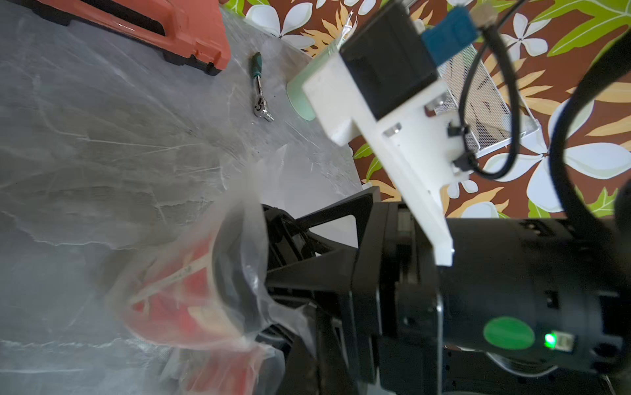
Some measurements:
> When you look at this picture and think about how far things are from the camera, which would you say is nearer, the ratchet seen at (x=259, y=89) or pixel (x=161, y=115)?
pixel (x=161, y=115)
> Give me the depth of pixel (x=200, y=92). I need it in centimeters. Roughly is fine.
Looks like 36 cm.
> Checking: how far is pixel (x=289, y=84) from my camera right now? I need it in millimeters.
550 mm.
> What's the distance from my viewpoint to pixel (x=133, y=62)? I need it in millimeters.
That's 297 mm.
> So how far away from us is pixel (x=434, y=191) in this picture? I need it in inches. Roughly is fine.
The camera is 4 in from pixel (x=434, y=191).
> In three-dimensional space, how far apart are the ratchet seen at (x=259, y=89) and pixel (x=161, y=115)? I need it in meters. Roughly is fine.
Somewhere around 0.20 m.
